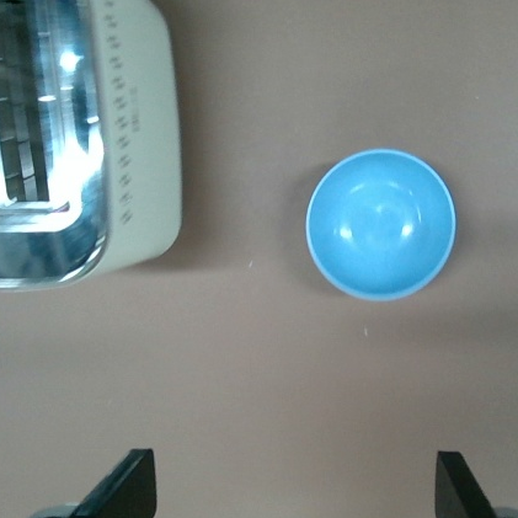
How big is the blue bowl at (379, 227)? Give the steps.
Actual size ≈ 14.0 cm
Edge pixels: (381, 149), (381, 299)
Size in the image = 299 - 149 = 150 px
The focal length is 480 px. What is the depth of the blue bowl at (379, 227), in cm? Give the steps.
Depth = focal length × actual size / size in the image = 480 × 14.0 / 150 = 44.8 cm
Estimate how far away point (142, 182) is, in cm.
37.4
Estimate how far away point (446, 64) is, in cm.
45.5
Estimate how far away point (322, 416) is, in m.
0.53
